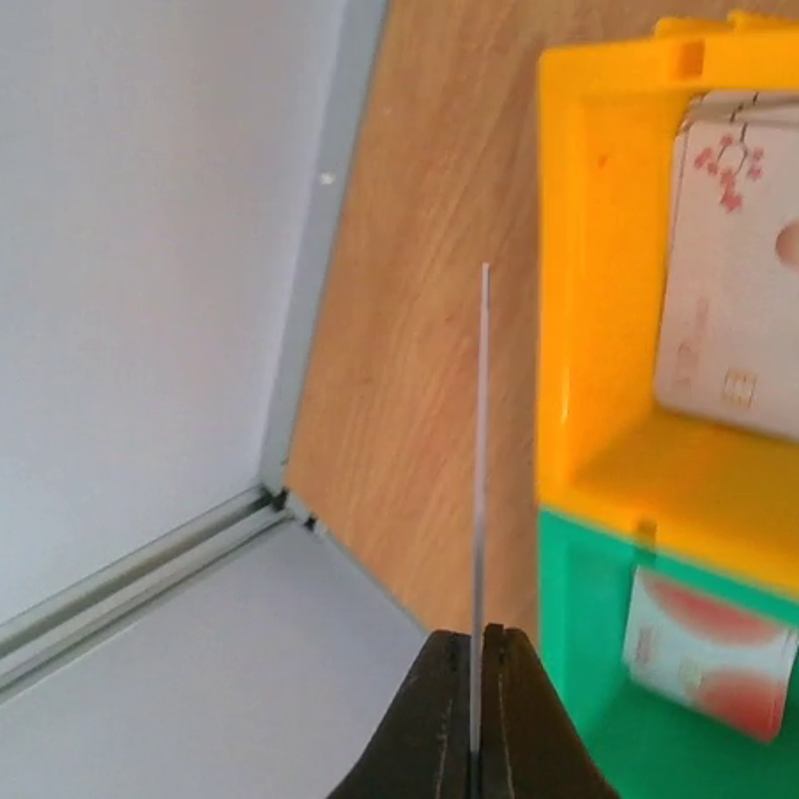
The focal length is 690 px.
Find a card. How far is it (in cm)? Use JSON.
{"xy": [782, 204], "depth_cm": 18.3}
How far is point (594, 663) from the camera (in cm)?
25.1
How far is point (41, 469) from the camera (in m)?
0.33
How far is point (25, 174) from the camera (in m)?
0.23
